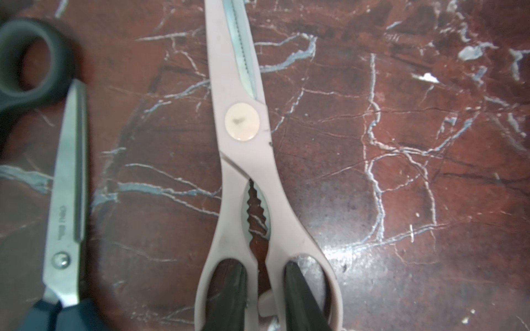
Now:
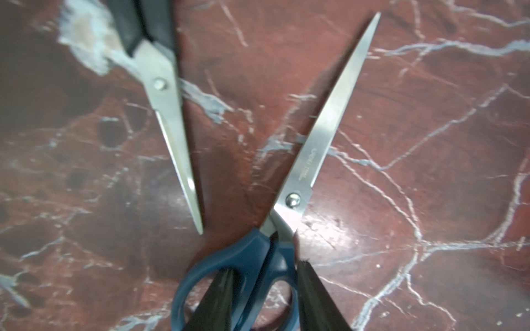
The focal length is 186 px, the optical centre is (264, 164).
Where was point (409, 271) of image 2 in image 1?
hidden
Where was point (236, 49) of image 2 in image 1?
[45, 130]
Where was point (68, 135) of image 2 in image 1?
out of view
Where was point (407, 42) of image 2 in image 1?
[191, 83]
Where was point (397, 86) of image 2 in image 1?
[198, 119]
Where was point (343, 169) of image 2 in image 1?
[175, 204]
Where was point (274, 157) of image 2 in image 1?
[103, 209]
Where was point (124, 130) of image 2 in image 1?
out of view
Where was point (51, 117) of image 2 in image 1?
out of view
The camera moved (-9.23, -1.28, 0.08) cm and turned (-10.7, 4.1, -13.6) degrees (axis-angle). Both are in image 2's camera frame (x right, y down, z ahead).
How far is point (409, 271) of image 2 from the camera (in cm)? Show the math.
In image 1: hidden, so can't triangulate
Depth ≈ 11.0 cm
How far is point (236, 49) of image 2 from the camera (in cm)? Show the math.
In image 1: (45, 130)
Lens distortion: small, but non-square pixels can throw off triangulation
Depth ≈ 7.5 cm
